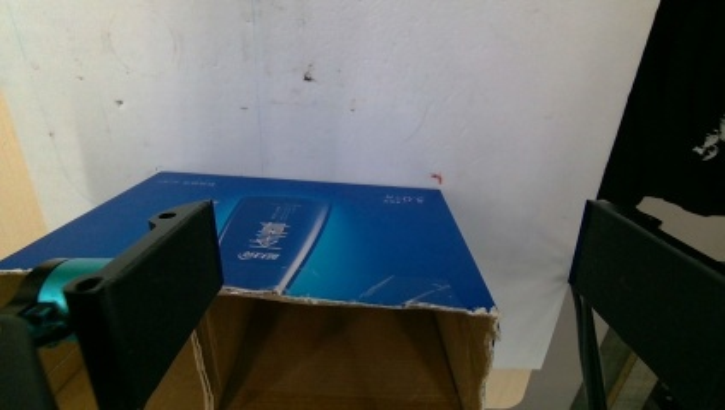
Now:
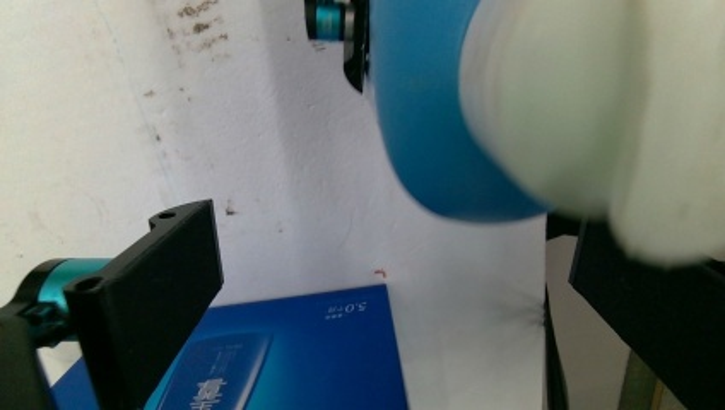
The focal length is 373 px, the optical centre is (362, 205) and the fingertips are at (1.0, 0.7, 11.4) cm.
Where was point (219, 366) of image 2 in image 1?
[280, 215]
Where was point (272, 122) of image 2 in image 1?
out of view
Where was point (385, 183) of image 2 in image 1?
[469, 83]
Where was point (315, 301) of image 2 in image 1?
[371, 189]
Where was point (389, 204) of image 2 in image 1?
[465, 106]
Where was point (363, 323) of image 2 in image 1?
[420, 212]
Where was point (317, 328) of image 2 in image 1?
[375, 208]
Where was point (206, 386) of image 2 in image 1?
[269, 226]
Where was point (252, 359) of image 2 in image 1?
[313, 217]
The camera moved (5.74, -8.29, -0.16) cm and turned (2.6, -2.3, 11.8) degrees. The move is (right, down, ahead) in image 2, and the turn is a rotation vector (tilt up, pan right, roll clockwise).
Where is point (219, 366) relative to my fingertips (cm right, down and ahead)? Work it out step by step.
In image 1: (280, 215)
Lens distortion: small
Without the rotation = (280, 215) rotated by (-2.6, 2.3, -11.8) degrees = (301, 247)
Shift in y = 247 − 366 = -119 px
Pixels from centre = 247 − 205 = 42 px
Depth = (focal length × move down − pixels from centre × move ahead) ÷ shift = (373 × (-8.29) − 42 × (-0.16)) ÷ (-119) = (-3092.17 − (-6.72)) ÷ (-119) = -3085.45 ÷ (-119) = 25.9 cm
Right of the camera = (x − centre x) × depth ÷ focal length = (219 − 362) × 25.9 ÷ 373 = -9.9 cm
Down from the camera = (y − centre y) × depth ÷ focal length = (366 − 205) × 25.9 ÷ 373 = 11.2 cm
From the fingertips = (right, down, depth) − fingertips = (-9.9, 11.2, 25.9) − (1.0, 0.7, 11.4) = (-10.9, 10.5, 14.5) cm
Would closing now pinch that exact spot? no
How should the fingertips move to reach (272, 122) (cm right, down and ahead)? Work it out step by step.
In image 1: out of view, so can't triangulate
Depth by eye ≈ 27.6 cm
Right of the camera = (x − centre x) × depth ÷ focal length = (272 − 362) × 27.6 ÷ 373 = -6.7 cm
Down from the camera = (y − centre y) × depth ÷ focal length = (122 − 205) × 27.6 ÷ 373 = -6.1 cm
From the fingertips = (right, down, depth) − fingertips = (-6.7, -6.1, 27.6) − (1.0, 0.7, 11.4) = (-7.7, -6.8, 16.2) cm
Would closing now pinch that exact spot? no
